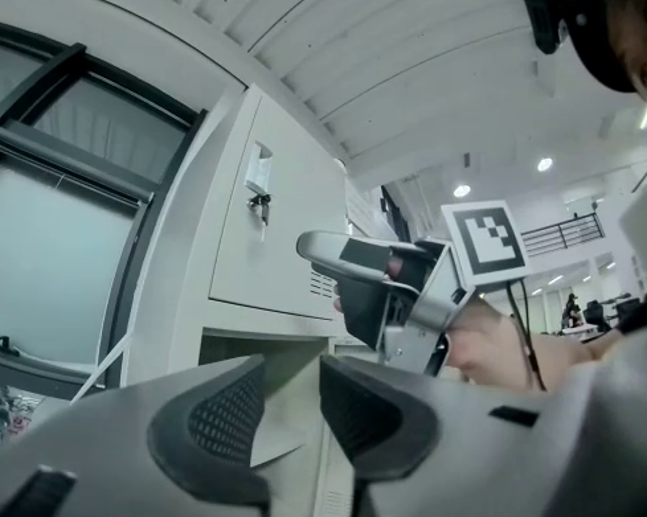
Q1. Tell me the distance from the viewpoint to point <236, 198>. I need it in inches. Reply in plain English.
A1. From the lens, point <236, 198> is about 9.7 inches away.

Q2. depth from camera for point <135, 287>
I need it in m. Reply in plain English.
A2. Seen from the camera, point <135, 287> lies at a depth of 0.541 metres.

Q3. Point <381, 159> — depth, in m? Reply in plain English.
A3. The z-distance from the camera to point <381, 159> is 1.587 metres.

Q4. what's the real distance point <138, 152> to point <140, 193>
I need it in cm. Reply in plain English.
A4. In the real scene, point <138, 152> and point <140, 193> are separated by 38.2 centimetres, point to point.

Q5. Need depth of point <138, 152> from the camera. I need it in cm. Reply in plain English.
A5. From where the picture was taken, point <138, 152> is about 71.9 centimetres away.

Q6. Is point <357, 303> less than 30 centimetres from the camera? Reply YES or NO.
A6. YES

